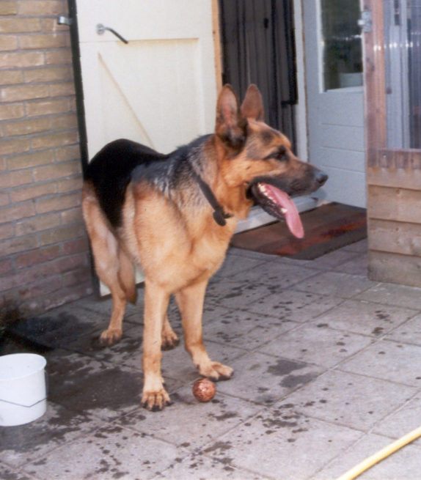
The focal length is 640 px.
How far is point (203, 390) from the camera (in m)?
3.229
